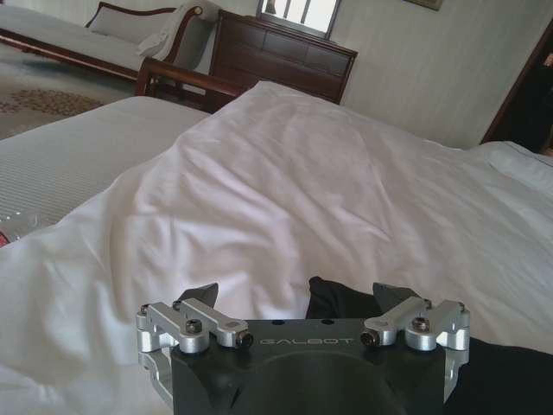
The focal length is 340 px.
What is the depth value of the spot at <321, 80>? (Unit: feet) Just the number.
9.4
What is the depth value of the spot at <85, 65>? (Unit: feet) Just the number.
8.8
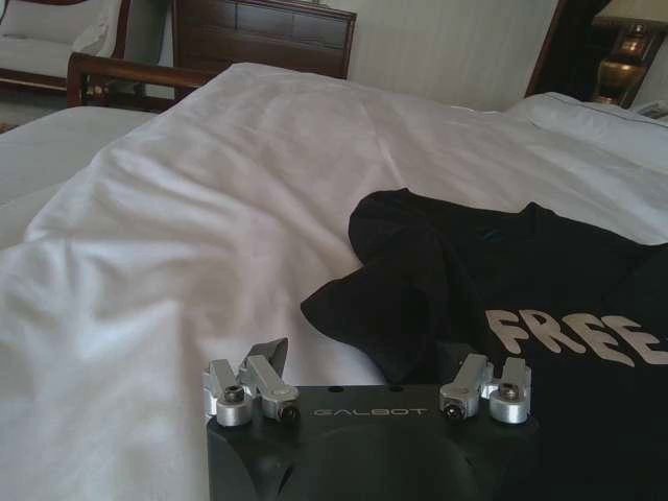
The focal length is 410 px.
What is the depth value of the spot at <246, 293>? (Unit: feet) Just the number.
0.9
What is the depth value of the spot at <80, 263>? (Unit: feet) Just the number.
1.0
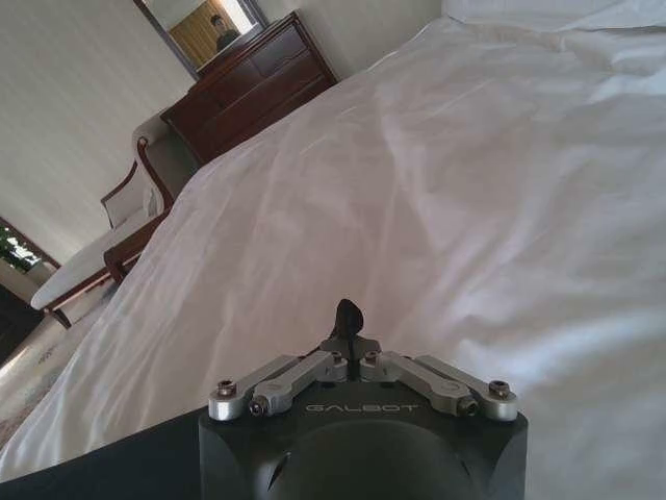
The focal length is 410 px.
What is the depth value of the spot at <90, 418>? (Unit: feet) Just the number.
1.8
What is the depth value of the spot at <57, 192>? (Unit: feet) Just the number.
11.9
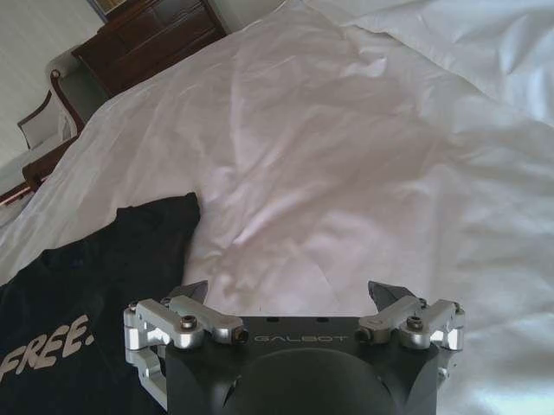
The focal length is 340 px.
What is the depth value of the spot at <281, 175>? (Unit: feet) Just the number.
1.5
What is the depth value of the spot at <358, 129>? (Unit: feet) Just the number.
1.5
